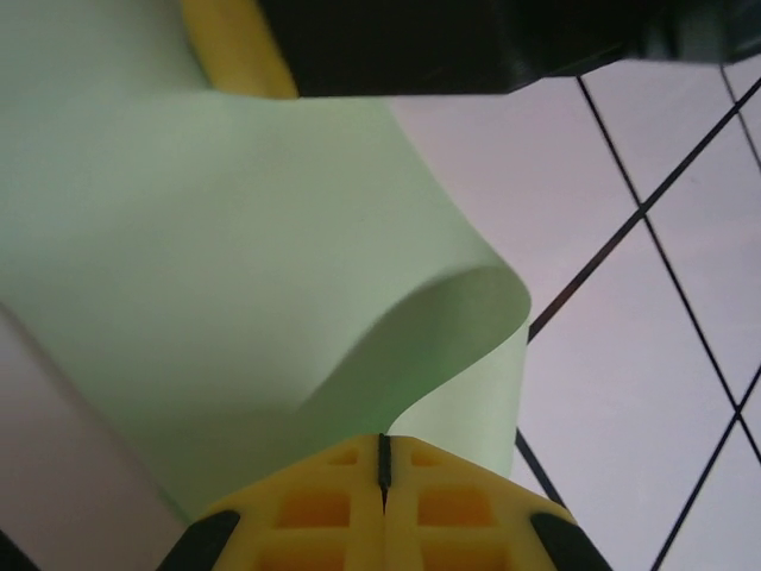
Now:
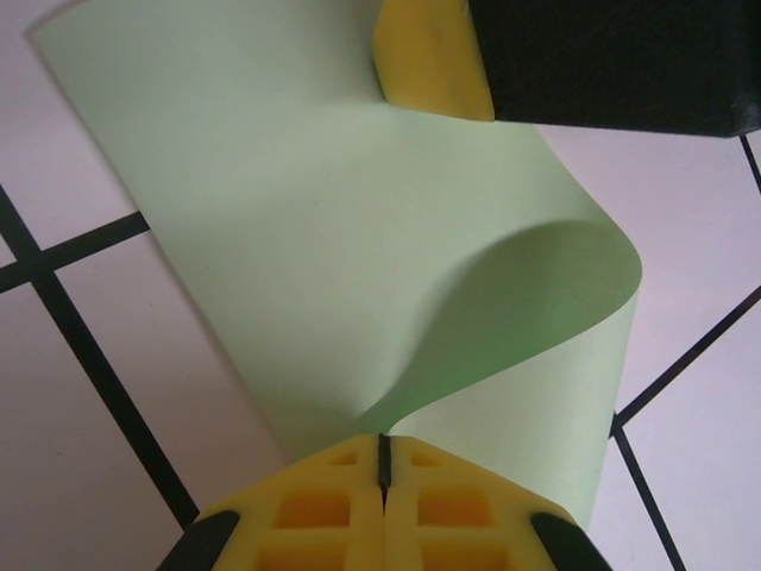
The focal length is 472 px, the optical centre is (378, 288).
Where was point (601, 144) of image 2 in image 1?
[442, 107]
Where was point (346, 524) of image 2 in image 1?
on the gripper
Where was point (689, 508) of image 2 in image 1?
[566, 451]
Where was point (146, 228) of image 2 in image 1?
out of view
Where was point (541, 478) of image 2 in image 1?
hidden
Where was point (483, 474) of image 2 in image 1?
on the gripper
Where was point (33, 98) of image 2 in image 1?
out of view
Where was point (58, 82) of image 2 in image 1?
out of view
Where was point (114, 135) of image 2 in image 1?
out of view
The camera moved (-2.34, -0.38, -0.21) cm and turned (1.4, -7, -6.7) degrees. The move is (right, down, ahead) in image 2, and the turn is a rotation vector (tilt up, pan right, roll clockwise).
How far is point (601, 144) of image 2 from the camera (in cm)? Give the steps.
Same point in image 1: (442, 107)
Lens distortion: small
Corrected for the turn = (442, 107) rotated by (-1.4, 7, 6.7) degrees = (522, 128)
Shift in x = 522 - 601 = -79 px
Pixels from centre = 522 - 378 = 144 px
Depth = (focal length * move right - pixels from centre * move ahead) / shift = (472 * (-2.34) - 144 * (-0.21)) / (-79) = (-1104.48 - (-30.24)) / (-79) = -1074.24 / (-79) = 13.6 cm
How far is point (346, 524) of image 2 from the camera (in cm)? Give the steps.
Same point in image 1: it moves with the camera, so can't triangulate
Depth: about 7.2 cm
